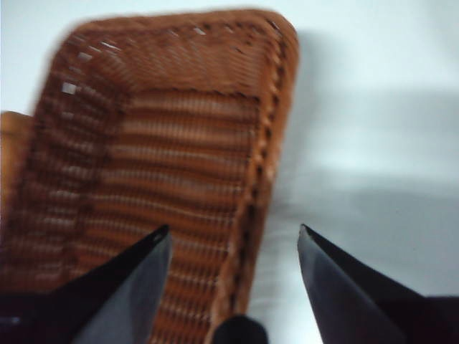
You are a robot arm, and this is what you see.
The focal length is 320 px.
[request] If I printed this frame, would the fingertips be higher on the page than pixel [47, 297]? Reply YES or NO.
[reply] YES.
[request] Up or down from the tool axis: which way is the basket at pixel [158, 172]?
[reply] Down.
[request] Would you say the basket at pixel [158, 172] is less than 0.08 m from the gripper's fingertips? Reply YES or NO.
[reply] NO.
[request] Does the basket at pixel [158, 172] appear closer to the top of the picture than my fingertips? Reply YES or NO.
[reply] YES.
